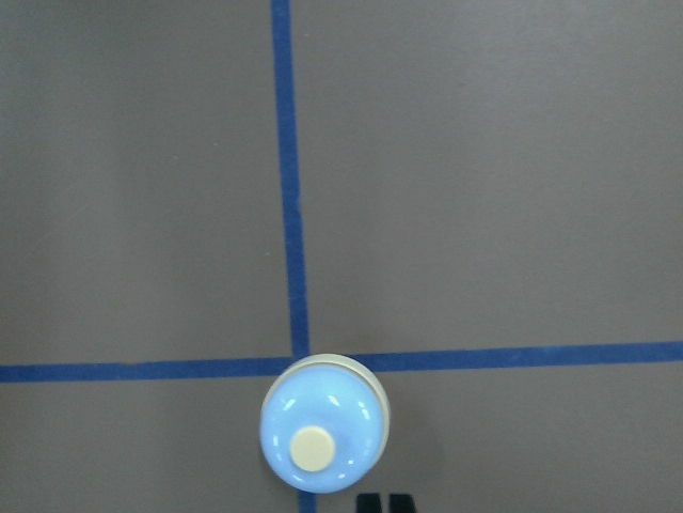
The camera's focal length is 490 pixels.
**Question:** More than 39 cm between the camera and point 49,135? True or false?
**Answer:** False.

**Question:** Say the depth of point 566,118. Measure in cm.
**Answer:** 25.5 cm.

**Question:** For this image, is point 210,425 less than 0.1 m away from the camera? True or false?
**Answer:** False.

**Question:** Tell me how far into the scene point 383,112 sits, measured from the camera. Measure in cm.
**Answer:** 26.7 cm.

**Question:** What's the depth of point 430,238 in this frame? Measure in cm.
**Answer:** 26.5 cm.

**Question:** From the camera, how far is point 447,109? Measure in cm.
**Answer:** 26.3 cm.

